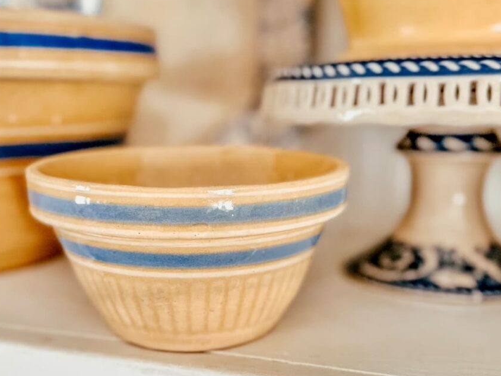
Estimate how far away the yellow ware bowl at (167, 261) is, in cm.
24.9
